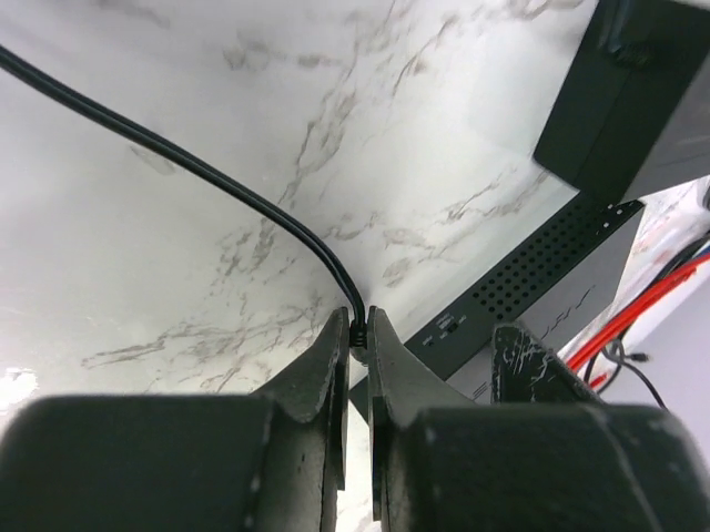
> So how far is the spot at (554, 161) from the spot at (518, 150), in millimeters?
About 13 millimeters apart.
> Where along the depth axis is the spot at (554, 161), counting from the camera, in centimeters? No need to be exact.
Approximately 16 centimeters.
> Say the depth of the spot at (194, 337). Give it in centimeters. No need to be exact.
I'd say 12 centimeters.
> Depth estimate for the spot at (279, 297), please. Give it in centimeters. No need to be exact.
It's about 13 centimeters away.
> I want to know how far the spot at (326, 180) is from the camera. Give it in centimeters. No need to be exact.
I'd say 11 centimeters.
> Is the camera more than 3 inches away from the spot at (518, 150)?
Yes.
